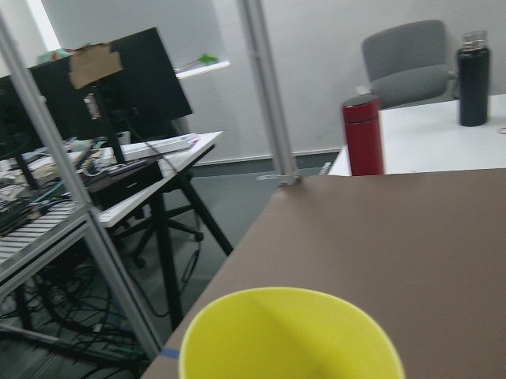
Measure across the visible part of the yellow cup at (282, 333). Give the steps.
Real size ≈ 9.9 cm
Opposite edges: (186, 333), (385, 333)
Apparent size = 385 - 186 = 199 px
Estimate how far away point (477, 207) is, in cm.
47.9
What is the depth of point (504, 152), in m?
0.779
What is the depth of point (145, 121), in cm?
134.1
